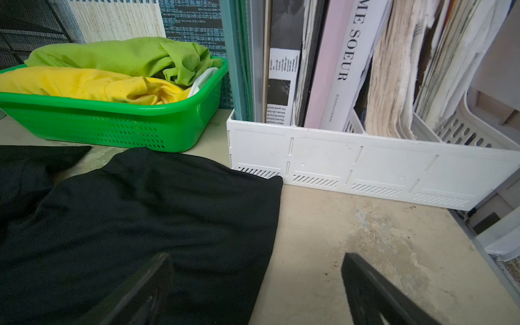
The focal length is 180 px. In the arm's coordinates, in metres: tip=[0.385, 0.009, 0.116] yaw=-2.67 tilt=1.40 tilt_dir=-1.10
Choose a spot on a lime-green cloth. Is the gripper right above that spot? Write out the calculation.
Lime-green cloth: at (141, 57)
Spot straight below the gripper: below the image
Offset right in the image ≈ -0.195 m
Offset up in the image ≈ 0.288 m
Image right, in the arm's axes = (cos(yaw), sin(yaw)) = (cos(-2.67), sin(-2.67)) = (-0.891, -0.454)
Image up, in the arm's axes = (-sin(yaw), cos(yaw)) = (0.454, -0.891)
Move = offset right · image right + offset up · image up = -0.195 · (-0.891, -0.454) + 0.288 · (0.454, -0.891) = (0.304, -0.168) m
Target = tip + move = (0.385, 0.009) + (0.304, -0.168) = (0.689, -0.159) m
Length of the move = √(0.304² + (-0.168)²) = 0.347 m
Lined up (within 0.02 m)? 0.347 ≥ 0.02, so no
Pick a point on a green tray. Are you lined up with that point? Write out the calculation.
Green tray: at (165, 127)
Spot straight below the gripper: below the image
Offset right in the image ≈ -0.138 m
Offset up in the image ≈ 0.197 m
Image right, in the arm's axes = (cos(yaw), sin(yaw)) = (cos(-2.67), sin(-2.67)) = (-0.891, -0.454)
Image up, in the arm's axes = (-sin(yaw), cos(yaw)) = (0.454, -0.891)
Move = offset right · image right + offset up · image up = -0.138 · (-0.891, -0.454) + 0.197 · (0.454, -0.891) = (0.212, -0.113) m
Target = tip + move = (0.385, 0.009) + (0.212, -0.113) = (0.597, -0.104) m
Length of the move = √(0.212² + (-0.113)²) = 0.240 m
Lined up (within 0.02 m)? 0.240 ≥ 0.02, so no
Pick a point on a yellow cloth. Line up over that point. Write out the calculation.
Yellow cloth: at (82, 84)
Spot straight below the gripper: below the image
Offset right in the image ≈ -0.255 m
Offset up in the image ≈ 0.222 m
Image right, in the arm's axes = (cos(yaw), sin(yaw)) = (cos(-2.67), sin(-2.67)) = (-0.891, -0.454)
Image up, in the arm's axes = (-sin(yaw), cos(yaw)) = (0.454, -0.891)
Move = offset right · image right + offset up · image up = -0.255 · (-0.891, -0.454) + 0.222 · (0.454, -0.891) = (0.328, -0.082) m
Target = tip + move = (0.385, 0.009) + (0.328, -0.082) = (0.713, -0.073) m
Length of the move = √(0.328² + (-0.082)²) = 0.338 m
Lined up before moving (within 0.02 m)? 0.338 ≥ 0.02, so no
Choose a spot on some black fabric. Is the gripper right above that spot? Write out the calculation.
Black fabric: at (174, 203)
Spot straight below the gripper: below the image
Offset right in the image ≈ -0.109 m
Offset up in the image ≈ 0.116 m
Image right, in the arm's axes = (cos(yaw), sin(yaw)) = (cos(-2.67), sin(-2.67)) = (-0.891, -0.454)
Image up, in the arm's axes = (-sin(yaw), cos(yaw)) = (0.454, -0.891)
Move = offset right · image right + offset up · image up = -0.109 · (-0.891, -0.454) + 0.116 · (0.454, -0.891) = (0.150, -0.054) m
Target = tip + move = (0.385, 0.009) + (0.150, -0.054) = (0.535, -0.045) m
Length of the move = √(0.150² + (-0.054)²) = 0.159 m
Lined up (within 0.02 m)? 0.159 ≥ 0.02, so no
